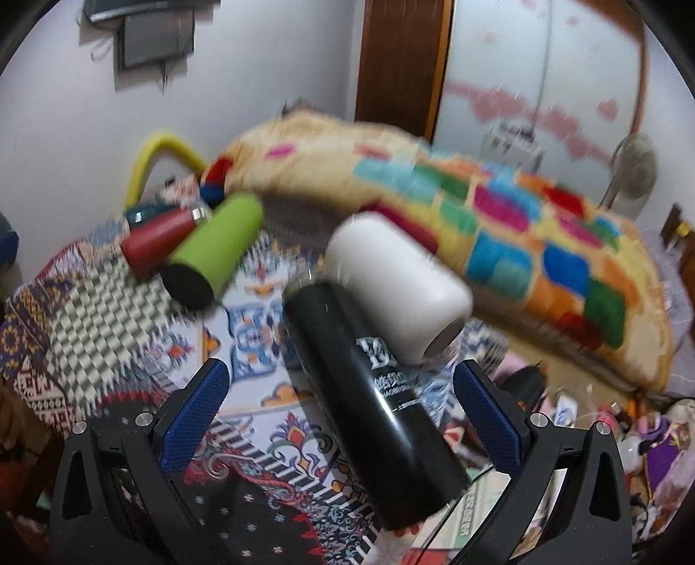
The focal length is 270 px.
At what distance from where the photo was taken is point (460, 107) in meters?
1.443

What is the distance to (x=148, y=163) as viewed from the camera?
986 mm

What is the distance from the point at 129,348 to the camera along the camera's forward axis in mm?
211

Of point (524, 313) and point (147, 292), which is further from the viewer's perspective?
point (524, 313)

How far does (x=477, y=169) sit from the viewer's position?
2.224ft

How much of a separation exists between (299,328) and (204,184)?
2.423 ft

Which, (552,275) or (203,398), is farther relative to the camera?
(552,275)

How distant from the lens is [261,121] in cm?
154.1

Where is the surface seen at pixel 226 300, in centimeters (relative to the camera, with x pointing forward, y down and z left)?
(27.4, 1.3, 12.3)

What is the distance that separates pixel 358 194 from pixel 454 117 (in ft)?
5.470

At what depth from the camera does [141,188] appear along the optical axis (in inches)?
39.72

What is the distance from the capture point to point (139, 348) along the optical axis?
21.3 centimetres

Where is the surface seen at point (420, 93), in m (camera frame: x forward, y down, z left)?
(1.944, -1.821, -0.755)

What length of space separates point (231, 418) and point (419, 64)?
2788 millimetres

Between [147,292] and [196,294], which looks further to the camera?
[147,292]

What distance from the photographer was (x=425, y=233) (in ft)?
1.553

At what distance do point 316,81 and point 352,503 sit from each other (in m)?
2.527

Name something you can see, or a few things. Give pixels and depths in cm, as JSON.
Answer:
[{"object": "white cup", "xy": [398, 278], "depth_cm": 20.5}]
